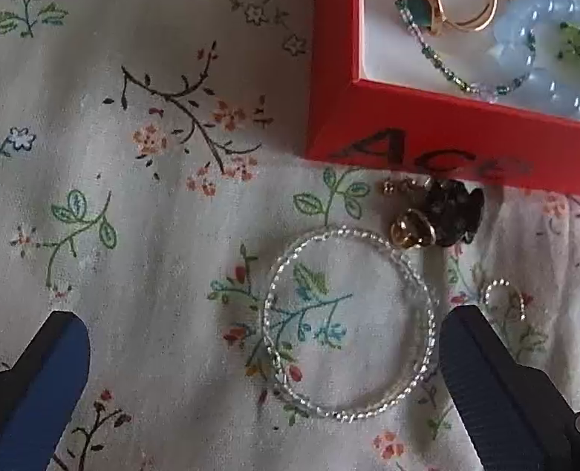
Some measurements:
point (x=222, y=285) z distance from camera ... 169 mm.
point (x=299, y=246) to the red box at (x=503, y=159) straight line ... 74 mm.
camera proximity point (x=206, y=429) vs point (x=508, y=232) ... Point (x=206, y=429).
